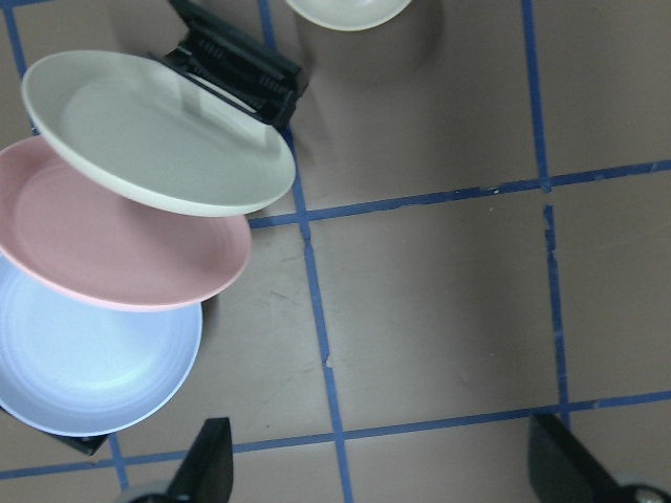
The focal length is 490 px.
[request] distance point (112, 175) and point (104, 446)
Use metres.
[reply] Straight line: 0.364 metres.
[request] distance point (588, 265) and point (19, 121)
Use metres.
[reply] Straight line: 0.581 metres.
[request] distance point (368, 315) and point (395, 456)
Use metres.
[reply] Straight line: 0.163 metres.
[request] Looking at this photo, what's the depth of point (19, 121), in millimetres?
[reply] I'd estimate 474 millimetres.
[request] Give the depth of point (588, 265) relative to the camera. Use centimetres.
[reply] Close to 49.8 centimetres.
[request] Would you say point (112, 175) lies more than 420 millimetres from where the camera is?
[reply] No
